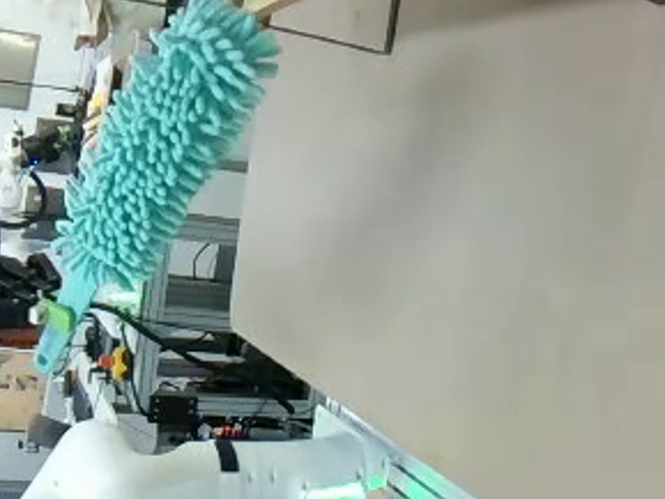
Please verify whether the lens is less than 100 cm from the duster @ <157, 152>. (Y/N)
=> Y
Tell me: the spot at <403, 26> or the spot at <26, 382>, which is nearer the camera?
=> The spot at <403, 26>
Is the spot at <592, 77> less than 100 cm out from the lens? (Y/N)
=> Y
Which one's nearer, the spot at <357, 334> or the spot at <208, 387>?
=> The spot at <357, 334>
